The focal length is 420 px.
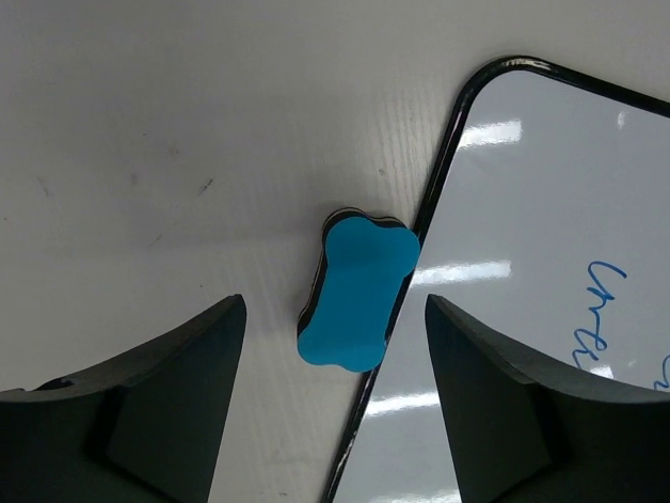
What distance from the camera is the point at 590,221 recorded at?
19.9cm

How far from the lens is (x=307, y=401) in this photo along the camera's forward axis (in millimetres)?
220

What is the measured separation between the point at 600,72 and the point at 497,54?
47mm

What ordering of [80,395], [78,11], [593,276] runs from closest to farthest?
[80,395] < [78,11] < [593,276]

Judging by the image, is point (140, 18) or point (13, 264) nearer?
point (140, 18)

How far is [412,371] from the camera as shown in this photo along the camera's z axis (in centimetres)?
22.0

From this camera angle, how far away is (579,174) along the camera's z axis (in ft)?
0.629

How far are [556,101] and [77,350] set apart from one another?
248 millimetres

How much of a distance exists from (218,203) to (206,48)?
0.062m

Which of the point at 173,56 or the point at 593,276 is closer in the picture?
the point at 173,56

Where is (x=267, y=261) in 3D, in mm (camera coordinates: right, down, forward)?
(-31, 4, 194)

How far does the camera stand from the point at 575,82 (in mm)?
174

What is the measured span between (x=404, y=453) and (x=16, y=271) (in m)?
0.218

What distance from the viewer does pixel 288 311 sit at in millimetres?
203

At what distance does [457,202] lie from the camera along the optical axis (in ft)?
0.617

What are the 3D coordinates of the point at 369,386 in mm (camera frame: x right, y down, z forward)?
(18, 71, 218)

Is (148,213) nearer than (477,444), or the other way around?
(477,444)

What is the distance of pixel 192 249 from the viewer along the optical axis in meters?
0.189

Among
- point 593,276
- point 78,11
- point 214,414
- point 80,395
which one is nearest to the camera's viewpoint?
point 80,395

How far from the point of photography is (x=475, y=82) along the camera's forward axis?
172 millimetres

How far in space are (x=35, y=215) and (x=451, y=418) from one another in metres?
0.185

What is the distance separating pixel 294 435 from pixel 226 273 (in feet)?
0.326

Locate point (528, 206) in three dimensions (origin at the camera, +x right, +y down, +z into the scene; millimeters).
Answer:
(90, -21, 193)
